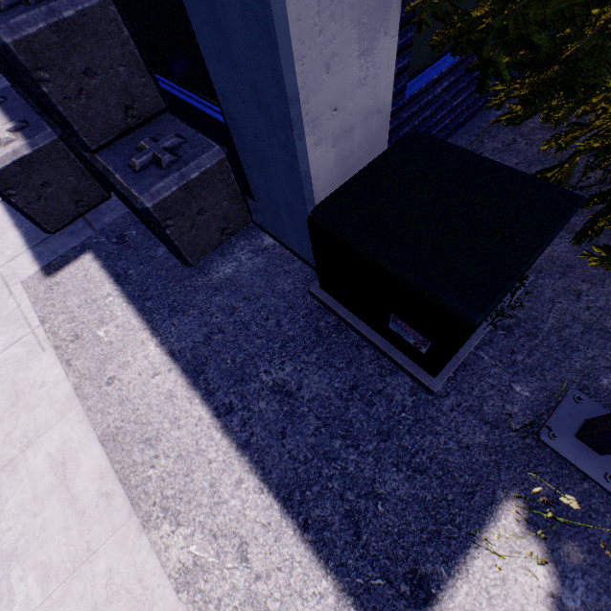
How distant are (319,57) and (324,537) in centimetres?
312

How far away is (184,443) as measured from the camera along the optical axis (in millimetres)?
2675

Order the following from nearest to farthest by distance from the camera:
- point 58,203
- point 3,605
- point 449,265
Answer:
1. point 449,265
2. point 3,605
3. point 58,203

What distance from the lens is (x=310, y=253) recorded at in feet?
10.3

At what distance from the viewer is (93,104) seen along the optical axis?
2.79 metres

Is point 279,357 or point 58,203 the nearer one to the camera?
point 279,357

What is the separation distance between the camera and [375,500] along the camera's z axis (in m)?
2.28

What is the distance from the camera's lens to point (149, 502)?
2.49 m

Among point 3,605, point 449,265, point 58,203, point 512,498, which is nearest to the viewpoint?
point 449,265

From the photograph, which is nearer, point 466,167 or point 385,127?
point 466,167

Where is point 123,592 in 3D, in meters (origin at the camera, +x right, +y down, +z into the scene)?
(-1.37, 2.16, 2.30)

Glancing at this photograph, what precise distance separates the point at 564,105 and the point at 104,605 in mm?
6233

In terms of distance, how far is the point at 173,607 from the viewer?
2220mm

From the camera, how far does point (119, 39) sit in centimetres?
266

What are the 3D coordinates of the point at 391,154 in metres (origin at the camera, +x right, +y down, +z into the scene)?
(0.69, -1.20, 2.45)

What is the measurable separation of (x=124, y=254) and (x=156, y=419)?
88.2 inches

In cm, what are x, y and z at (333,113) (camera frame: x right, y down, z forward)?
(19, -128, 206)

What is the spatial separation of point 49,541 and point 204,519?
138cm

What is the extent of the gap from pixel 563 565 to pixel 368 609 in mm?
1287

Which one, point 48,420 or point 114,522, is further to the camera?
point 48,420

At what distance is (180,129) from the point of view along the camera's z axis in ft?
10.1

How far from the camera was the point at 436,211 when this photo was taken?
2100mm

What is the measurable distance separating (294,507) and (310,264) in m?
2.23
